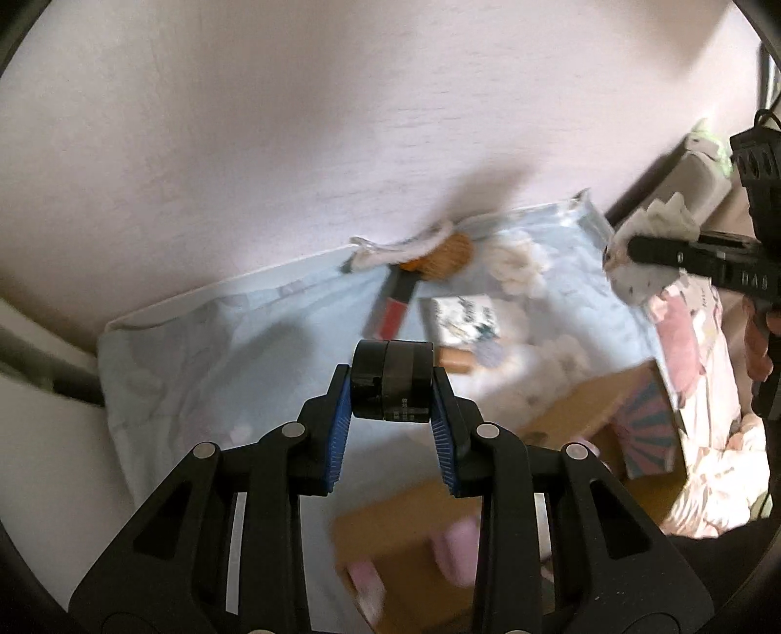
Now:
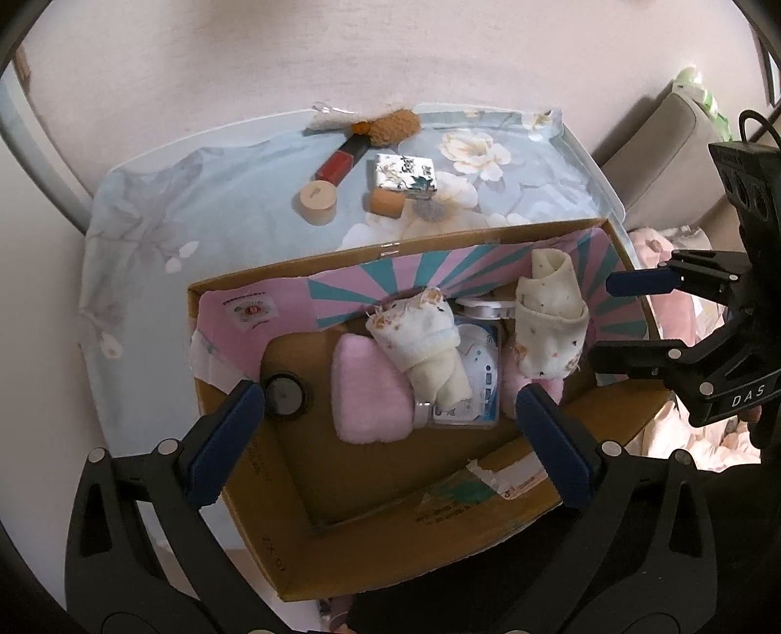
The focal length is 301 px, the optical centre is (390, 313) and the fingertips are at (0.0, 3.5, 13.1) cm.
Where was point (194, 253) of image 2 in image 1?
[249, 438]
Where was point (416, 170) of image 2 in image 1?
[477, 316]
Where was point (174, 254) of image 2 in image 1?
[224, 439]
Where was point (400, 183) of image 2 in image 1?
[464, 337]
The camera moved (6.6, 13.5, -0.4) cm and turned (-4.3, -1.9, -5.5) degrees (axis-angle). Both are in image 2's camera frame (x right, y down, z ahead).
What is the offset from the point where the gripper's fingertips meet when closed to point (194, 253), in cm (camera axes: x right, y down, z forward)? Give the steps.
Match in image 1: (249, 438)
Lens distortion: too large to triangulate
Estimated depth ≈ 23.3 cm
Right of the camera ≈ -18.3 cm
Down from the camera ≈ -5.6 cm
Offset = (right, down, depth) − fingertips = (-18.3, -5.6, 23.3) − (0.0, 3.5, 13.1) = (-18.3, -9.1, 10.2) cm
Would the fingertips close on that exact spot? no
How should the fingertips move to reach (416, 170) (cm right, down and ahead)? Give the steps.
Match in image 1: (477, 316)
Lens distortion: too large to triangulate
Estimated depth ≈ 28.7 cm
Right of the camera ≈ 2.7 cm
Down from the camera ≈ -14.9 cm
Offset = (right, down, depth) − fingertips = (2.7, -14.9, 28.7) − (0.0, 3.5, 13.1) = (2.7, -18.4, 15.6) cm
Would the fingertips close on that exact spot? no
